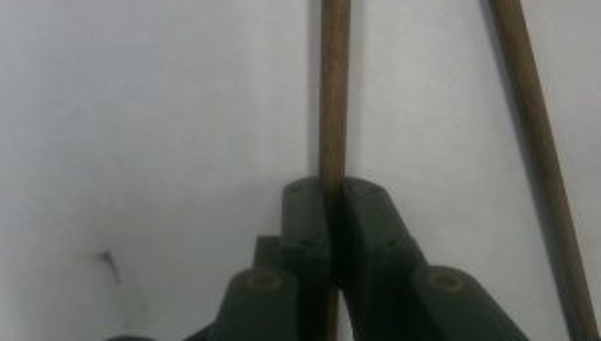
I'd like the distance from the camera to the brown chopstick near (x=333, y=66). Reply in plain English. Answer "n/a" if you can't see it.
The camera is separated from the brown chopstick near (x=333, y=66) by 0.106 metres.
